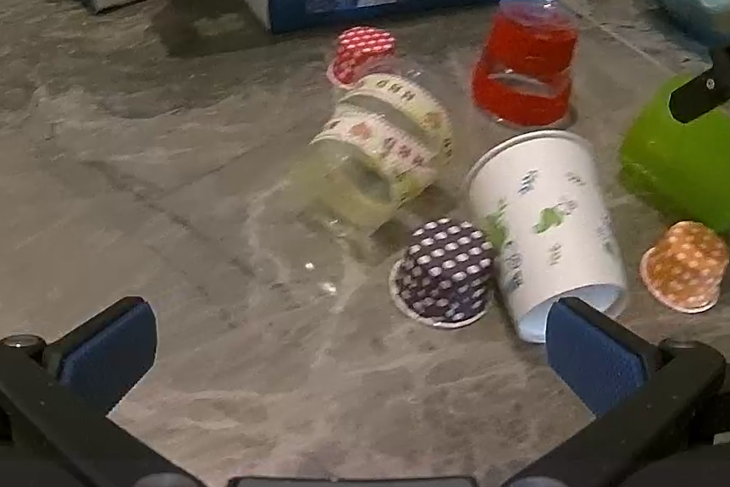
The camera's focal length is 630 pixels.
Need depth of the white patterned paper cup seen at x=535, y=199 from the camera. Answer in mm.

Seen from the camera, the white patterned paper cup seen at x=535, y=199 lies at a depth of 272 millimeters.

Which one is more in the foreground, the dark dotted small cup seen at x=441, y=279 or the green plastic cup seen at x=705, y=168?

Between the dark dotted small cup seen at x=441, y=279 and the green plastic cup seen at x=705, y=168, the one closer to the camera is the dark dotted small cup.

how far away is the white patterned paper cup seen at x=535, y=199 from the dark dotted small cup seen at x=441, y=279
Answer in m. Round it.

Straight-line distance, the dark dotted small cup seen at x=441, y=279 to the white patterned paper cup seen at x=535, y=199: 0.05 meters.

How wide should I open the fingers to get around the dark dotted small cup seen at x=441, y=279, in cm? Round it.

From the image, the width of the dark dotted small cup seen at x=441, y=279 is estimated at 4 centimeters.

